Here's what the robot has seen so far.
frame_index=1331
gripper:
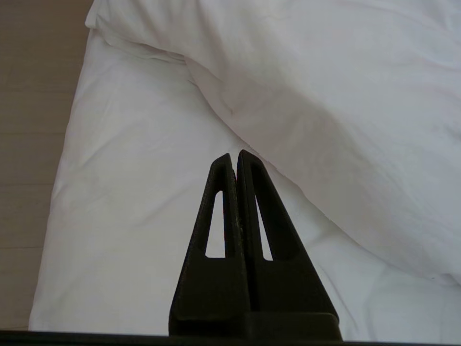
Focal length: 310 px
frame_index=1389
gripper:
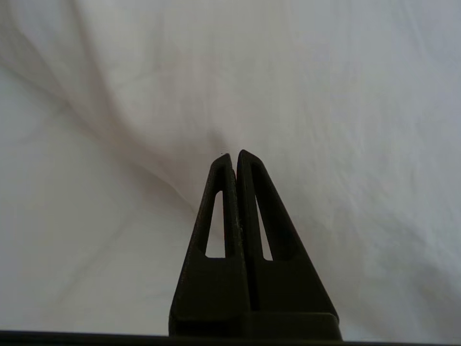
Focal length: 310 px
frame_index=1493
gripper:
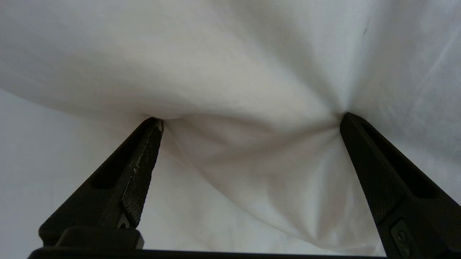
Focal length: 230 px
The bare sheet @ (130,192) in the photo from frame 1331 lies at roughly 31.5 centimeters from the camera.
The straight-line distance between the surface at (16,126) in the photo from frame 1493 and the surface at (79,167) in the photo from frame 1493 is 3.8 centimeters.
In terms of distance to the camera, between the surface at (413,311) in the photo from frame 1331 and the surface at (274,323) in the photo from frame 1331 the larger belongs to the surface at (413,311) in the photo from frame 1331.
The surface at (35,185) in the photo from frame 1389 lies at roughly 22.7 centimeters from the camera.
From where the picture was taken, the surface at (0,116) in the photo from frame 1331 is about 96.8 centimeters away.
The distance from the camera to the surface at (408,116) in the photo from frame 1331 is 25.9 centimeters.
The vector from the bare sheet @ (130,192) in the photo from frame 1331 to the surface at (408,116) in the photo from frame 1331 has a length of 25.9 centimeters.
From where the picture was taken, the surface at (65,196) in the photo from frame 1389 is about 22.7 centimeters away.
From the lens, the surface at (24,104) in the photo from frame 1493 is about 12.8 centimeters away.
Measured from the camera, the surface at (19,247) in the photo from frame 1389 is 21.0 centimeters away.
